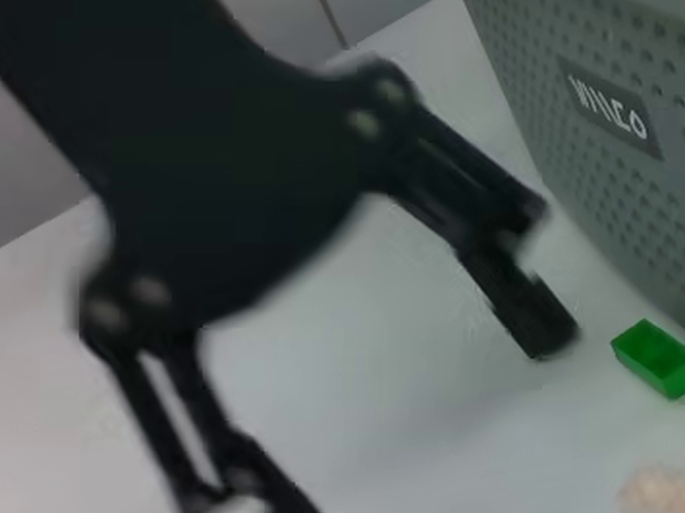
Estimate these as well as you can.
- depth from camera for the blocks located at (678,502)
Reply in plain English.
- In this image, the depth of the blocks located at (678,502) is roughly 13 inches.
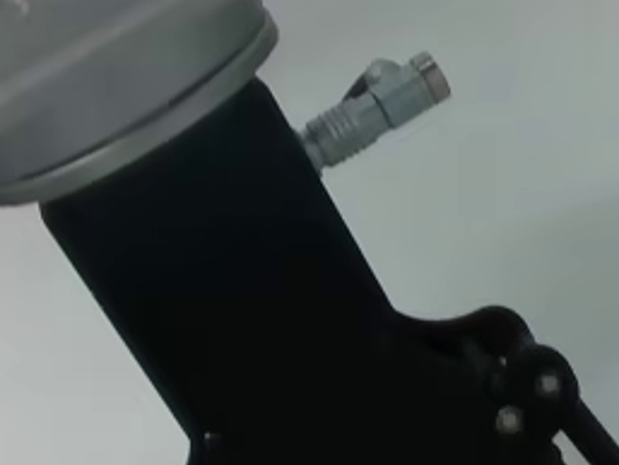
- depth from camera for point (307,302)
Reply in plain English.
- In this image, the depth of point (307,302) is roughly 9 inches.
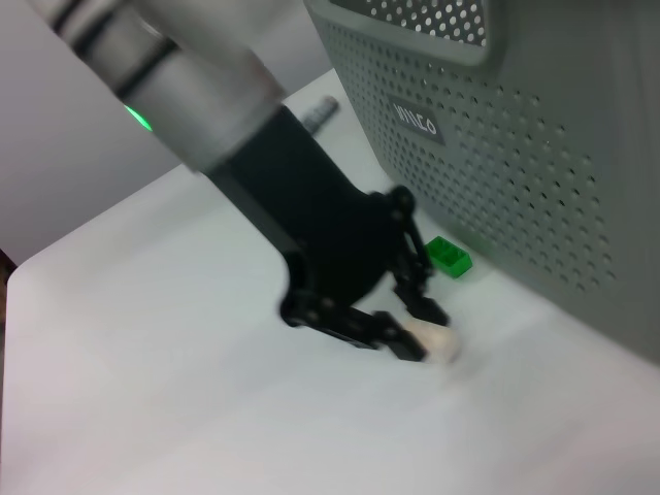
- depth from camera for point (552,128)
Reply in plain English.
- In this image, the depth of point (552,128) is roughly 9 inches.
